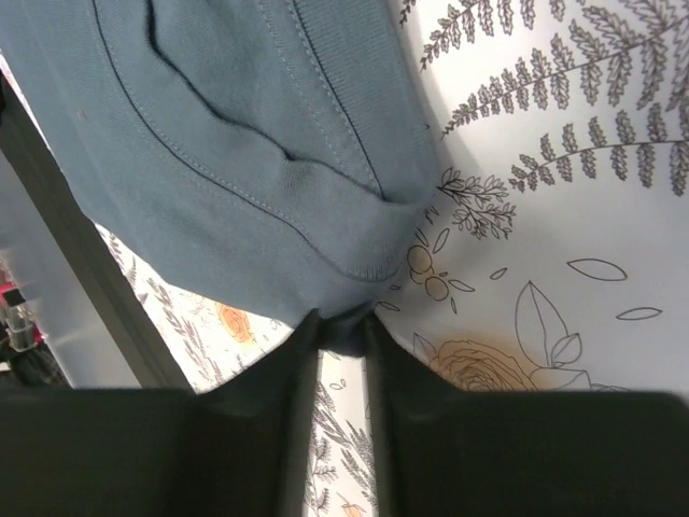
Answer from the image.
the spot at pixel x=270, y=376–the blue cloth at x=238, y=141 distance (m):
0.08
the spot at pixel x=602, y=323–the spot at pixel x=393, y=411 distance (m):
0.07
the spot at pixel x=449, y=265–the spot at pixel x=517, y=124 distance (m):
0.04
